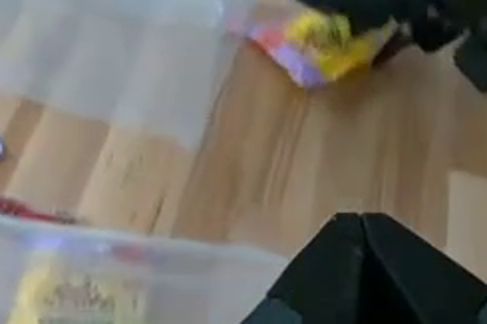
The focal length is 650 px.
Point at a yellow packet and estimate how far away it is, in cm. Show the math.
Location: (76, 319)
Endpoints: (12, 309), (143, 314)
Span in the image = sqrt((143 - 12)^2 + (314 - 309)^2) = 131 px
Real span: about 6.8 cm
Depth = focal length * real span / span in the image = 650 * 6.8 / 131 = 33.7 cm
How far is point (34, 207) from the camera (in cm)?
37.2
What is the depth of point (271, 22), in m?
0.473
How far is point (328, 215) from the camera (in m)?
0.400
